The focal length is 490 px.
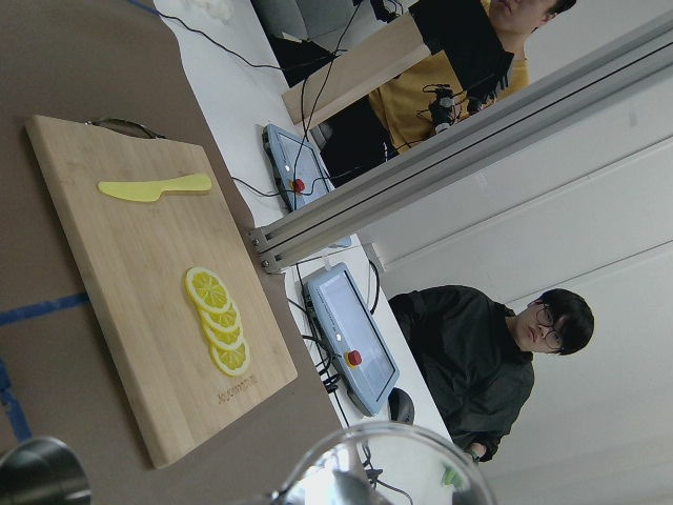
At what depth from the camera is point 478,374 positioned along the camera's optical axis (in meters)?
1.547

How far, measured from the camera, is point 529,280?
2.394 metres

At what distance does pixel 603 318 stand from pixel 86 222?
2.399 m

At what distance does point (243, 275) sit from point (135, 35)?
359 mm

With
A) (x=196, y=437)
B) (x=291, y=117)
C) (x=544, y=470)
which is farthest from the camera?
(x=544, y=470)

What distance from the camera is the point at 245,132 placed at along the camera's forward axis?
1.048 meters

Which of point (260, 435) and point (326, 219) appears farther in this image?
point (326, 219)

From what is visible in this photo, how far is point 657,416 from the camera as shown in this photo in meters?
2.270

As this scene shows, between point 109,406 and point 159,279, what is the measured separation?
0.425ft

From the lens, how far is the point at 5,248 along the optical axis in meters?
0.378

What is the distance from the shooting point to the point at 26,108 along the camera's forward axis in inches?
17.71

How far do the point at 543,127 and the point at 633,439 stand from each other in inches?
93.87

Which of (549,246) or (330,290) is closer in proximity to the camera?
(330,290)

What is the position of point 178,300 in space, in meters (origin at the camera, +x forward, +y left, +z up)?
(0.491, 0.161, -0.050)

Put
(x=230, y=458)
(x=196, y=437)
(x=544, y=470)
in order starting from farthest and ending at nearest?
(x=544, y=470)
(x=230, y=458)
(x=196, y=437)

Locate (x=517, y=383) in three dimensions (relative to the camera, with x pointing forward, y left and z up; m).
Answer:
(1.608, -0.595, -0.439)

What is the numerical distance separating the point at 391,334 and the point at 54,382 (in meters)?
0.987

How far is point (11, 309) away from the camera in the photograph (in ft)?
1.185

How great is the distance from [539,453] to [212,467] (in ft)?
8.104

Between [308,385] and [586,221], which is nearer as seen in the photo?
[308,385]

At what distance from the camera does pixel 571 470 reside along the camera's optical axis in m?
2.438

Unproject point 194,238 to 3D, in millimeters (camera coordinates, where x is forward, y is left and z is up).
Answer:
(553, 164, 14)

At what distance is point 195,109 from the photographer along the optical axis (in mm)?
702
